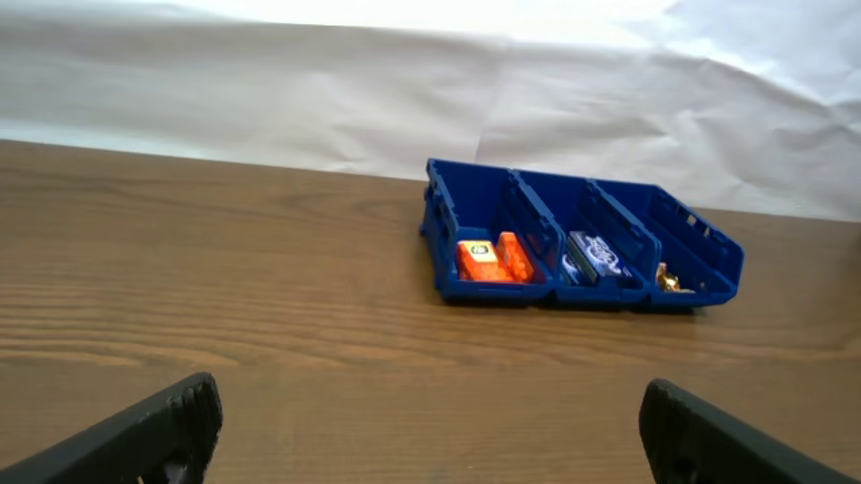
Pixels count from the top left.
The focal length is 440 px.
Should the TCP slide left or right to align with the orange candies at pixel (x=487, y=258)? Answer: Right!
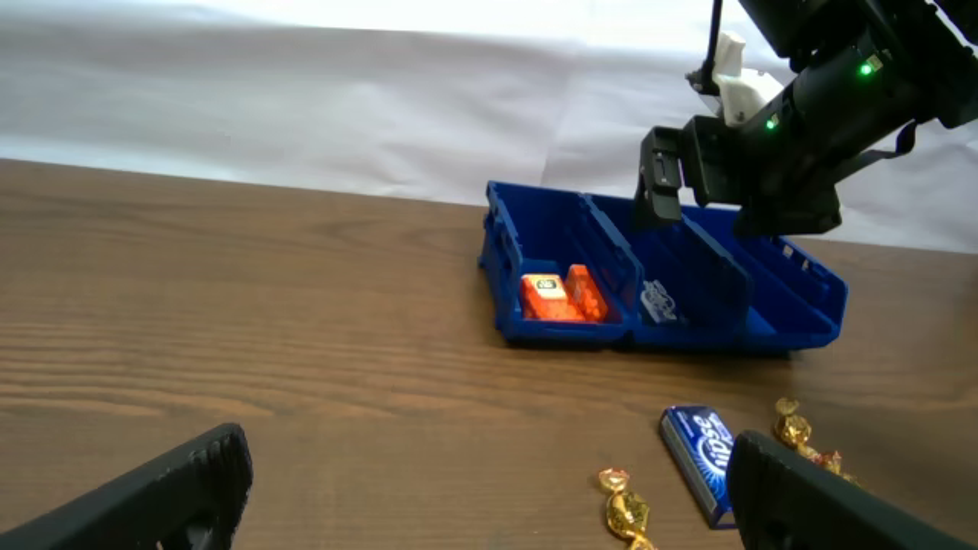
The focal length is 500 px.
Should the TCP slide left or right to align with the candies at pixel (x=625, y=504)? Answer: Right!
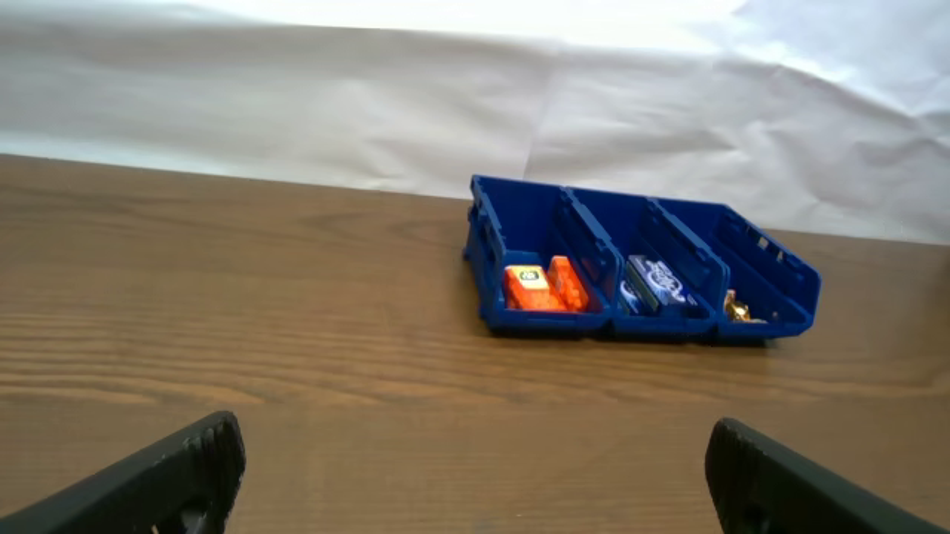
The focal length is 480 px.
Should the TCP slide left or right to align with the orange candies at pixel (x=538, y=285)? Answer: Right!
